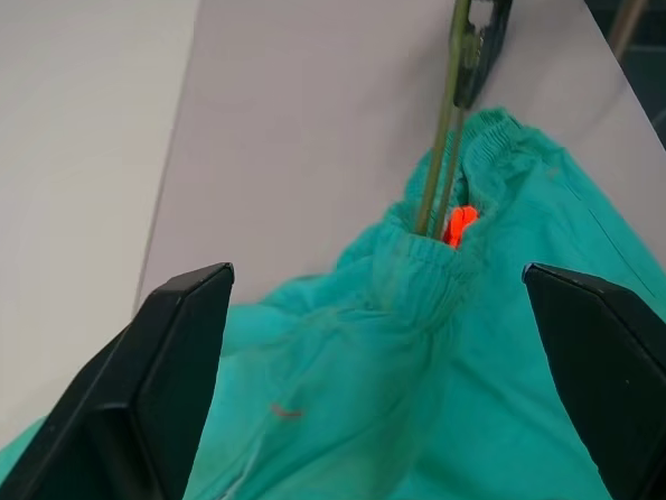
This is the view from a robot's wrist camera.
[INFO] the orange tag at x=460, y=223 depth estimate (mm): 271
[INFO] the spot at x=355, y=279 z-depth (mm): 262
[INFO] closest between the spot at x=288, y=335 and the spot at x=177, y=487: spot at x=177, y=487
